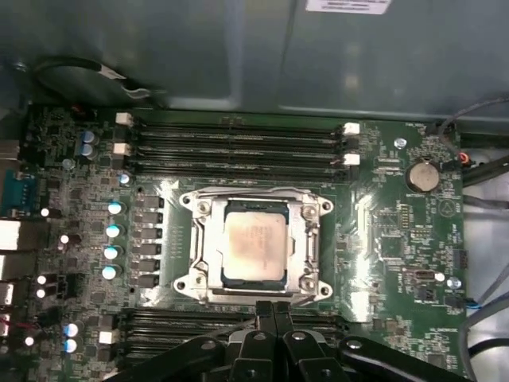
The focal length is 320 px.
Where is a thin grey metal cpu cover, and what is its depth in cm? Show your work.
Position in the image: (305, 239)
Endpoints: (191, 245), (318, 246)
Size in pixels = √((318 - 191)² + (246 - 245)²) = 127 px
Real size ≈ 8.3 cm
Distance from the camera = focal length · real size / size in pixels = 320 · 8.3 / 127 = 20.9 cm
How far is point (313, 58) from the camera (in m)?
0.15
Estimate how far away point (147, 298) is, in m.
0.20
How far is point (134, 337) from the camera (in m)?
0.20
